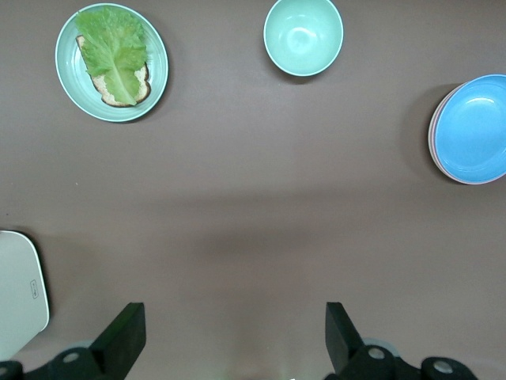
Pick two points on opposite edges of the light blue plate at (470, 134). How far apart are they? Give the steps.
Physical span ~ 19.0 cm
Edges: (470, 81), (470, 184)
Apparent span = 184 - 81 = 103 px
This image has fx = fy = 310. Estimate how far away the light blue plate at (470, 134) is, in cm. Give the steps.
Depth = focal length * physical span / apparent span = 310 * 19.0 / 103 = 57.2 cm
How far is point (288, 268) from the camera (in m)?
0.650
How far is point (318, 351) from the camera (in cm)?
69.1
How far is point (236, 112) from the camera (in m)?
0.587
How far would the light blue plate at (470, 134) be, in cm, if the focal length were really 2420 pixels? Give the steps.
Depth = focal length * physical span / apparent span = 2420 * 19.0 / 103 = 446.4 cm
